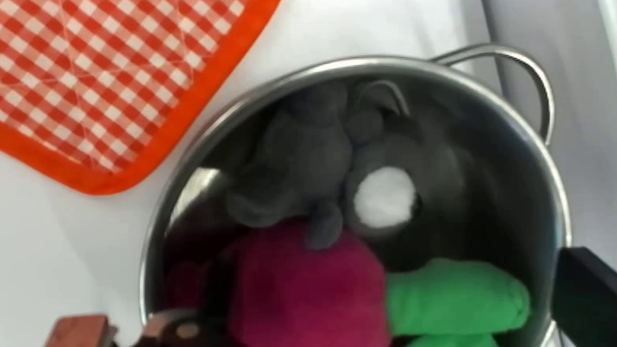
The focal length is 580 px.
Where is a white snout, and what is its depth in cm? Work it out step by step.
Pixel: (383, 197)
Edges: (353, 197), (415, 197)
Span in pixels = 415 - 353 = 62 px
Actual span ≈ 2.0 cm
Depth = focal length * actual span / span in pixels = 580 * 2.0 / 62 = 18.7 cm
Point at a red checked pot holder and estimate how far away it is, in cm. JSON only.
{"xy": [68, 45], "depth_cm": 18.2}
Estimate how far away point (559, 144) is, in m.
0.196
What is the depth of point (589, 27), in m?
0.160
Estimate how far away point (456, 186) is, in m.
0.197
